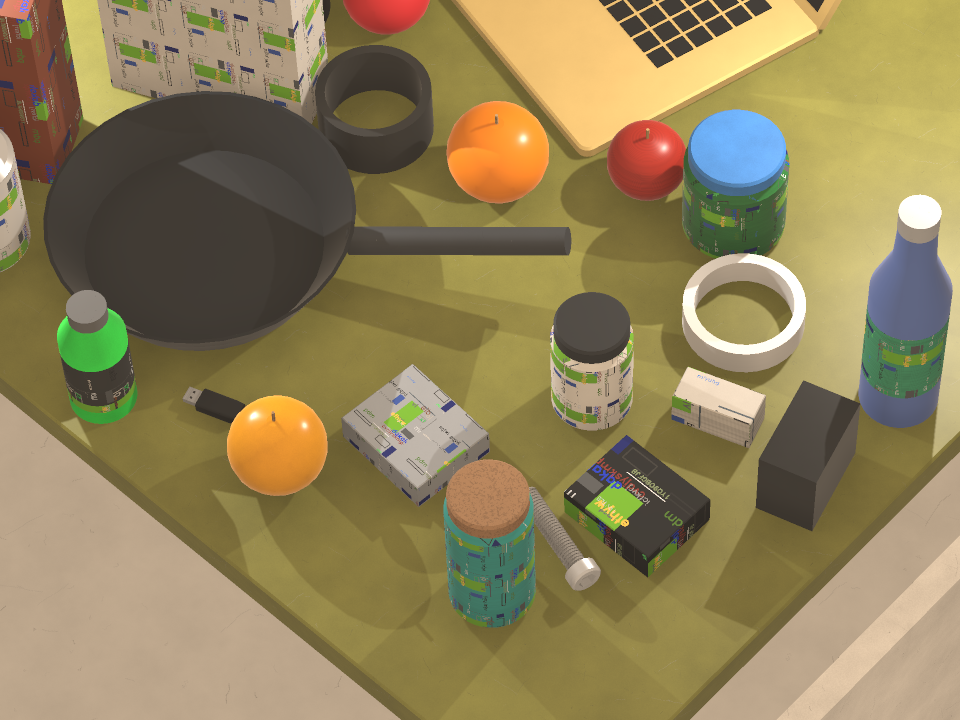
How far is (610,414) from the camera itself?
2822mm

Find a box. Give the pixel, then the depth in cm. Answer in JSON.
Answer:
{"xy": [415, 434], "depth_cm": 281.1}

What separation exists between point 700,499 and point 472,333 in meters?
0.241

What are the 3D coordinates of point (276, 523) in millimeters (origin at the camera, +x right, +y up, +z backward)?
(-150, -121, -2803)

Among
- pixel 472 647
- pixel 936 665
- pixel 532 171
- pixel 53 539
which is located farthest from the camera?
pixel 53 539

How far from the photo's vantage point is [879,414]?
9.282 feet

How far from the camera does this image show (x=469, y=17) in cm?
305.7

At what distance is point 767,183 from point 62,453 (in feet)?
3.406

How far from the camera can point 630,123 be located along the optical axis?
298.8 cm

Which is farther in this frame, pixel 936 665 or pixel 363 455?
pixel 363 455

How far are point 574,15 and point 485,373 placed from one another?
345 millimetres

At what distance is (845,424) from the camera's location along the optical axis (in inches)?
108.62

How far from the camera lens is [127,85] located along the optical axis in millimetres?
3028

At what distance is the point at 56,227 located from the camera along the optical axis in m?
2.917

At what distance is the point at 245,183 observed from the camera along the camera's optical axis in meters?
2.974

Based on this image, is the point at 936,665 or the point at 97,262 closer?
the point at 936,665

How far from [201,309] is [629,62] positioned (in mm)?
403

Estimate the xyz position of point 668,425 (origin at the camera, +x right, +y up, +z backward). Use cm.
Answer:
(14.1, -4.9, -284.2)

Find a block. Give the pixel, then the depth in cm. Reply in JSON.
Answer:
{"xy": [807, 455], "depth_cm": 274.5}
